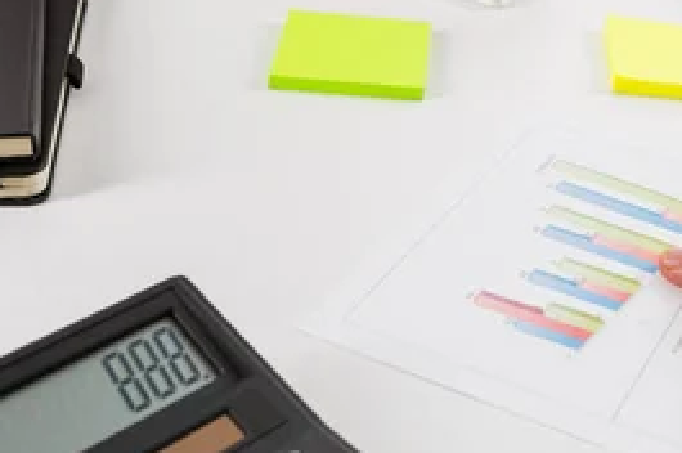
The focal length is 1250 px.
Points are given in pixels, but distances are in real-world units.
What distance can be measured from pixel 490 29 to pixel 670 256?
29 cm

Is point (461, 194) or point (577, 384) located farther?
point (461, 194)

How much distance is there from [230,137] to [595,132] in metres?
0.22

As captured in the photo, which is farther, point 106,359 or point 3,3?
point 3,3

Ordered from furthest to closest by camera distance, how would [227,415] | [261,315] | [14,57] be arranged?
1. [14,57]
2. [261,315]
3. [227,415]

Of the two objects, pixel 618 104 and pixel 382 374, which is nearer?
pixel 382 374

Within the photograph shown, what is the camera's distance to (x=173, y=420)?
50cm

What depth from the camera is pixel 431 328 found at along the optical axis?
1.96 feet

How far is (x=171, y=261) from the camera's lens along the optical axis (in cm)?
64

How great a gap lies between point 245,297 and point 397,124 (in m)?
0.18

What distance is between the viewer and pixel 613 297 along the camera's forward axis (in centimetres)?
62

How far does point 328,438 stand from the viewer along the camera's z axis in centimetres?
50

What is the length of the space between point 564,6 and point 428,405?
0.42 meters

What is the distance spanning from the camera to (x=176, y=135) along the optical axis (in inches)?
29.1

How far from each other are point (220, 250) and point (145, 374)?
0.47ft

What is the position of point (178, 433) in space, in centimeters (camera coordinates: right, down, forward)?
(-6, 8, 50)

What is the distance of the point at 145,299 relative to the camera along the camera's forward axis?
21.1 inches

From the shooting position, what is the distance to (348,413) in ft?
1.82

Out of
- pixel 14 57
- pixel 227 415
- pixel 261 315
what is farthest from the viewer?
pixel 14 57

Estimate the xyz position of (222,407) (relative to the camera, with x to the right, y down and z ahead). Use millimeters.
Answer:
(-46, 72, 507)

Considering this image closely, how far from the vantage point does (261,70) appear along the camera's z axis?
80 cm

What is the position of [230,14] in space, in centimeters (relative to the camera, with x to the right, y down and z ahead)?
(-8, -15, 86)

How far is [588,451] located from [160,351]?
0.61ft
